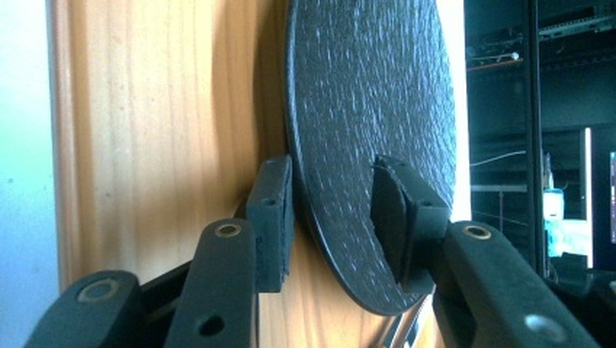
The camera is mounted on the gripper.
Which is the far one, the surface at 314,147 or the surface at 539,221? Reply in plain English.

The surface at 539,221 is the more distant one.

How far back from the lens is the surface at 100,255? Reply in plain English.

Depth: 75mm.

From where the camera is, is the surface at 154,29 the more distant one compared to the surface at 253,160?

no

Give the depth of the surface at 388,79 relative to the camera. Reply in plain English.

Estimated at 183mm.

